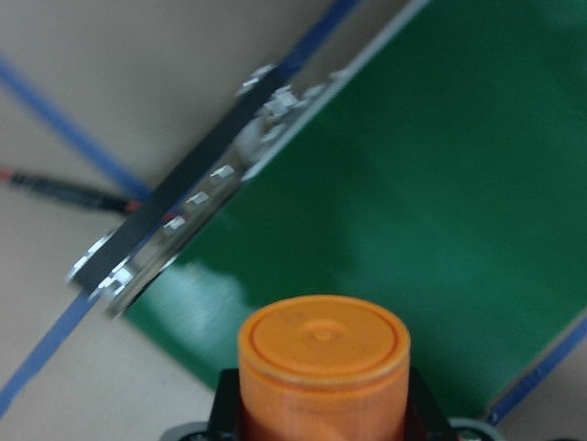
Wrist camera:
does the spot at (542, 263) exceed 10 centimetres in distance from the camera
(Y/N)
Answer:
Y
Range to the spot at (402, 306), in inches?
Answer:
8.2 inches
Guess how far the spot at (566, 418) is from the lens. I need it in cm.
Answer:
31.1 centimetres
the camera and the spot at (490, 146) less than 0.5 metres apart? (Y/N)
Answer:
Y
